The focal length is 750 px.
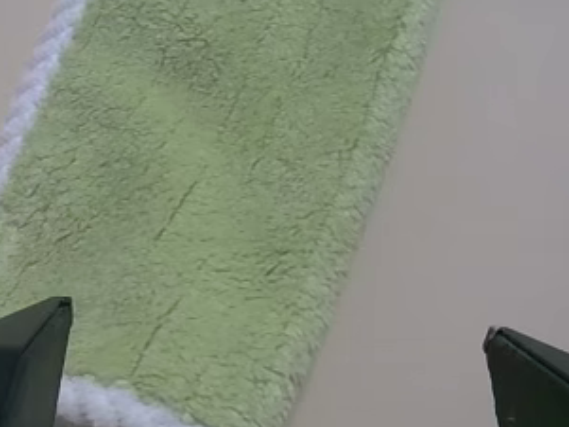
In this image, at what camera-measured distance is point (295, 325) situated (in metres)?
0.18

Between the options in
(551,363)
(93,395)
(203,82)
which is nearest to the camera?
(551,363)

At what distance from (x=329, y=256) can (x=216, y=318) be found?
0.03m

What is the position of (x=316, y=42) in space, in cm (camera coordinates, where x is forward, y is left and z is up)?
(22.1, -0.9, 4.8)

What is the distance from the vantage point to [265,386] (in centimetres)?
16.6

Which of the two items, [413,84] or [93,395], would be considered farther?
[413,84]

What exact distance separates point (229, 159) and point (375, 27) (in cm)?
6.0

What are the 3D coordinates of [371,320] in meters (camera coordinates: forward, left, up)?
(0.203, -0.023, -0.029)

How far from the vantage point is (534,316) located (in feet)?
0.68

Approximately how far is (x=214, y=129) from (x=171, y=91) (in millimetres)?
17

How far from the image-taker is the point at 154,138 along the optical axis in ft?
0.66

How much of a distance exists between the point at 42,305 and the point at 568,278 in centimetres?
14.8

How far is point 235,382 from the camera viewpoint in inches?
6.56

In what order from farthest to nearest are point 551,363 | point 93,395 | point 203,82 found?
point 203,82, point 93,395, point 551,363

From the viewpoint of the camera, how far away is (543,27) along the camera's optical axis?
0.782 feet

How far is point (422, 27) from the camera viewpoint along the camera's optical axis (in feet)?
0.74

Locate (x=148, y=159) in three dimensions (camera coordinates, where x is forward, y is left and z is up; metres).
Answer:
(0.199, 0.036, 0.014)

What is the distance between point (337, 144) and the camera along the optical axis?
0.21 metres

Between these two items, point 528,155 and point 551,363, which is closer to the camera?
point 551,363

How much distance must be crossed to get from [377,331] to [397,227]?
31 mm

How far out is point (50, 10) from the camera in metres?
0.23

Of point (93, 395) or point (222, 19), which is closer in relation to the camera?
point (93, 395)

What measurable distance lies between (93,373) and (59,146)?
66mm
